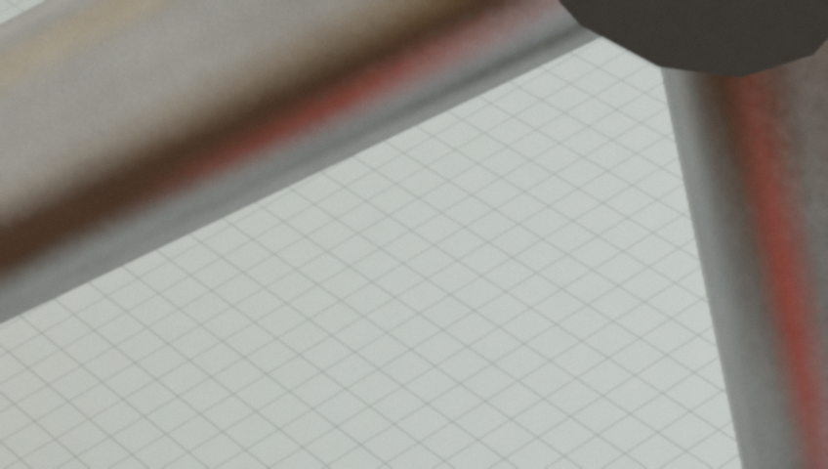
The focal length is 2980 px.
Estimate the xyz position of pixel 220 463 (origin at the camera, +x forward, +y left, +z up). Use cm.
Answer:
(116.7, 7.6, -9.0)

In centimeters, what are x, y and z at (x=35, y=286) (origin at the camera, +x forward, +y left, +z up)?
(83.7, 10.6, -1.5)

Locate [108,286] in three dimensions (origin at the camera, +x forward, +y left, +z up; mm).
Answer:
(1276, 131, -22)

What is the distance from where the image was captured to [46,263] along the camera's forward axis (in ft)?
2.715

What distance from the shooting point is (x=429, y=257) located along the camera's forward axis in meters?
1.253

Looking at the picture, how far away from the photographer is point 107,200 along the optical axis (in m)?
0.810

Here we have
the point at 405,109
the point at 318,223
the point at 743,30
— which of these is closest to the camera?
the point at 743,30

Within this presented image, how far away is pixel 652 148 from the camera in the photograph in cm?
128.9

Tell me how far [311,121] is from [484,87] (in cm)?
4.7

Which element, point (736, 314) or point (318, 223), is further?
point (318, 223)

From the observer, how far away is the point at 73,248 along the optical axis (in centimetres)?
82.4

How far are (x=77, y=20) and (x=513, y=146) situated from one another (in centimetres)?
52.0

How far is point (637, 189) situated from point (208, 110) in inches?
19.66

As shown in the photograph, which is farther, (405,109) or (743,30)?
(405,109)

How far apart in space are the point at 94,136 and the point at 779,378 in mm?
201

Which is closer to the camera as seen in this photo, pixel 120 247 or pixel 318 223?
pixel 120 247

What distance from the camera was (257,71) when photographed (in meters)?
0.782

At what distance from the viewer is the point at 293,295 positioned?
124.8cm

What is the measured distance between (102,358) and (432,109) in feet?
1.533

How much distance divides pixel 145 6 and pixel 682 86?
14.4cm

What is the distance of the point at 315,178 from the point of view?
131.6 centimetres

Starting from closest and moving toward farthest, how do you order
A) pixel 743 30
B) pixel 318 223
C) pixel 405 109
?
1. pixel 743 30
2. pixel 405 109
3. pixel 318 223

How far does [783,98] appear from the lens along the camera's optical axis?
0.770m
